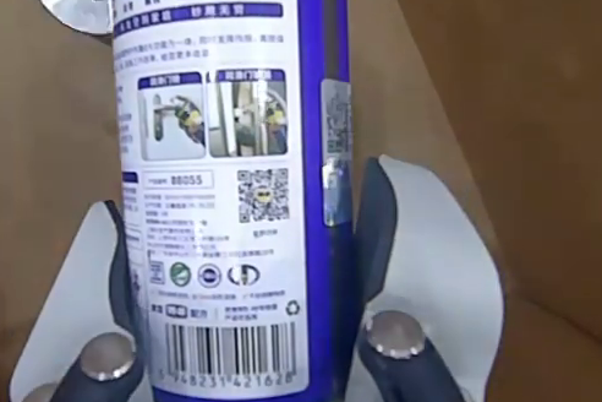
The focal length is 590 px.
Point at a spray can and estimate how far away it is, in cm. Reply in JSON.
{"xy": [229, 59], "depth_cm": 9.5}
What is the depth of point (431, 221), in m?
0.10
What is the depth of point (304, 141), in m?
0.10
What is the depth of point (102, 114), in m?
0.23
